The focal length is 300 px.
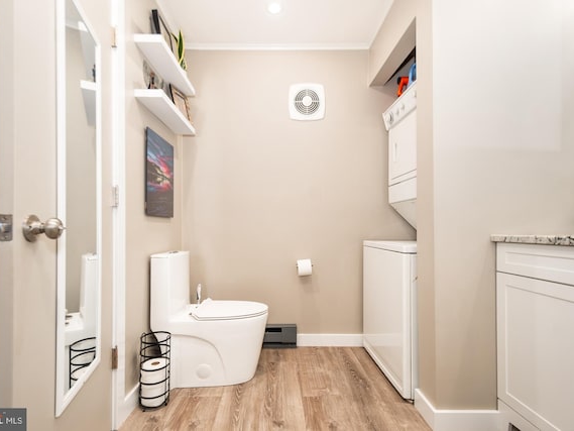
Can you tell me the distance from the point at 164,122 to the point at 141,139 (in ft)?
1.43

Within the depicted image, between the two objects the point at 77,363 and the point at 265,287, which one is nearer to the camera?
the point at 77,363

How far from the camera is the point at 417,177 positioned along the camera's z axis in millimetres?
1701

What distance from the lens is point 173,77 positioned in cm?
202

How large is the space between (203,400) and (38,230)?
4.57 ft

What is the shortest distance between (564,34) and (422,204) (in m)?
1.05

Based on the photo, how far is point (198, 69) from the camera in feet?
8.30

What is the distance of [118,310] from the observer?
1435mm

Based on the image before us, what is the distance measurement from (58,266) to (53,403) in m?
0.39

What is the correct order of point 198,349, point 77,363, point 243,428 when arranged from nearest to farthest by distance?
point 77,363
point 243,428
point 198,349

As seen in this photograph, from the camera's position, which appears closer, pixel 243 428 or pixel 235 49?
pixel 243 428

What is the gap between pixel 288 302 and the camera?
2.51 meters

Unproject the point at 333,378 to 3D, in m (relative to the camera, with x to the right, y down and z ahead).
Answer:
(0.30, 1.05, 1.96)

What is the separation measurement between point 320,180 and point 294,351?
1.40 metres

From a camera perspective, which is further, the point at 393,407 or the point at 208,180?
the point at 208,180

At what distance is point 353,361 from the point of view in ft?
7.24

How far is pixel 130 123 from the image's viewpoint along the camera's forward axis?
1570 mm

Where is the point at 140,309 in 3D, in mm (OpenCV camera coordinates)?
(-825, 529, 1682)

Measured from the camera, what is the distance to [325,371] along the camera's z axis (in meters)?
2.04

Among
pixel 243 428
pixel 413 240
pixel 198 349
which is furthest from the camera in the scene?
pixel 413 240

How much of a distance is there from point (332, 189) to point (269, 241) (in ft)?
2.25

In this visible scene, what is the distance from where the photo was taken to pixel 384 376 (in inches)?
77.9

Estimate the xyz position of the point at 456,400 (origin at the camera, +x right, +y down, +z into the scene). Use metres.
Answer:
(0.81, 0.88, 1.47)
